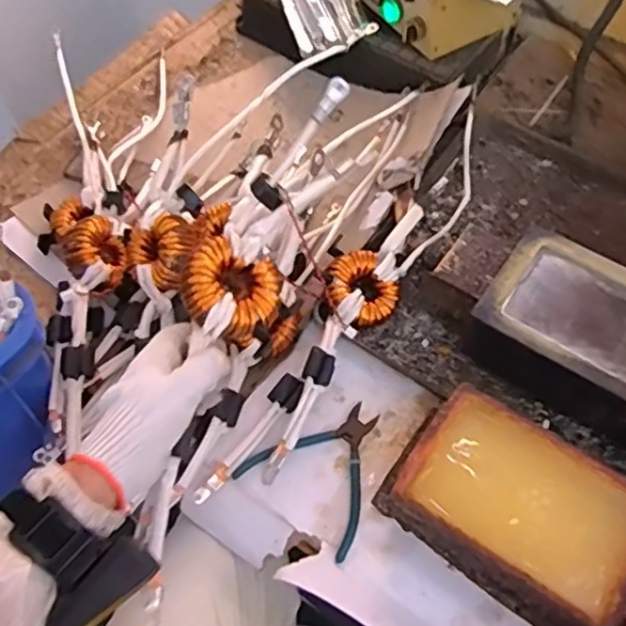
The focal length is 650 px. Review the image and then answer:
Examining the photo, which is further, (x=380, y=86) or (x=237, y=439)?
(x=380, y=86)

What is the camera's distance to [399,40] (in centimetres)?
90.0

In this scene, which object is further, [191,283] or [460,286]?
[460,286]

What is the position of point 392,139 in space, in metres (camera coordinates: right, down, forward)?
(0.101, -0.218, 0.840)

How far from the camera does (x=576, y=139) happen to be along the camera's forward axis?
2.944 ft

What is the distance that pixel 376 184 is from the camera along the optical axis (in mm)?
787

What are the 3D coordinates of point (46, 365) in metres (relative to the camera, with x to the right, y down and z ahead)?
(-0.255, 0.051, 0.624)

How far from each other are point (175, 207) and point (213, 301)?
0.212m

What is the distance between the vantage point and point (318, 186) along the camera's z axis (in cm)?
56.2

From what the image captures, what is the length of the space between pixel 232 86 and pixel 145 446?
0.660 meters

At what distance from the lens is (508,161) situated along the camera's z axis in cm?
85.0

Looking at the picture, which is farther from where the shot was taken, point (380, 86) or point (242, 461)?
point (380, 86)

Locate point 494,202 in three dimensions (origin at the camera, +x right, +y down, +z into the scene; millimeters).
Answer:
(223, -134, 805)

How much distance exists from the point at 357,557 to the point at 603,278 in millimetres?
366

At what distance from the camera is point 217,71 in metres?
0.984

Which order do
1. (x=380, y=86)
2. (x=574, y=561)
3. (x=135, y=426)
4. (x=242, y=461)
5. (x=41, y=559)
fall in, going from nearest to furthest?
(x=41, y=559) → (x=135, y=426) → (x=574, y=561) → (x=242, y=461) → (x=380, y=86)

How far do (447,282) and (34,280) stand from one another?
0.477m

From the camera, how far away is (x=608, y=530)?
0.514 m

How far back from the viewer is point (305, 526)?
0.580m

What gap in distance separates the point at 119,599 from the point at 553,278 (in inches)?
19.00

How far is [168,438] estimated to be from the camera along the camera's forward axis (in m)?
0.450

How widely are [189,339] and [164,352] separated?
23 millimetres

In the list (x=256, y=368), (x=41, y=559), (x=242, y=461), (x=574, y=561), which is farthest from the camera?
(x=256, y=368)
